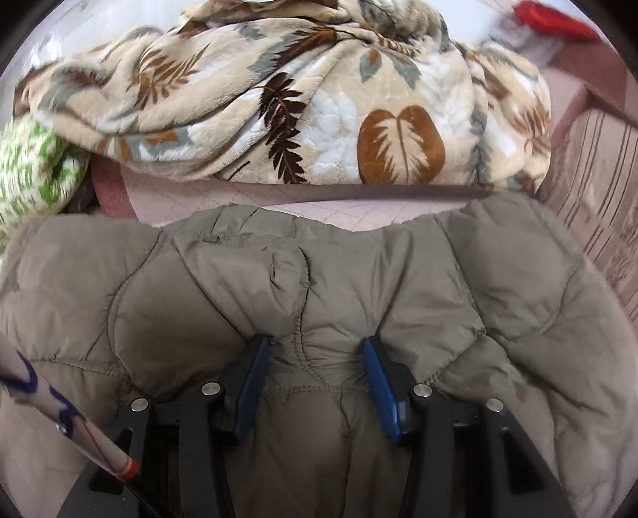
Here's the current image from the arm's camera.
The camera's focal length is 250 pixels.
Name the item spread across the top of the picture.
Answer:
A leaf-print blanket
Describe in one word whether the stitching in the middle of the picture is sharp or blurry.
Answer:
Sharp
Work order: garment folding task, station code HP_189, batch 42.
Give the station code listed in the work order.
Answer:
HP_189
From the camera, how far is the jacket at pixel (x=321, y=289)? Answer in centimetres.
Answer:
Maybe 13.1 centimeters.
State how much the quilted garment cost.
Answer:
The photo can't tell me what the quilted garment cost.
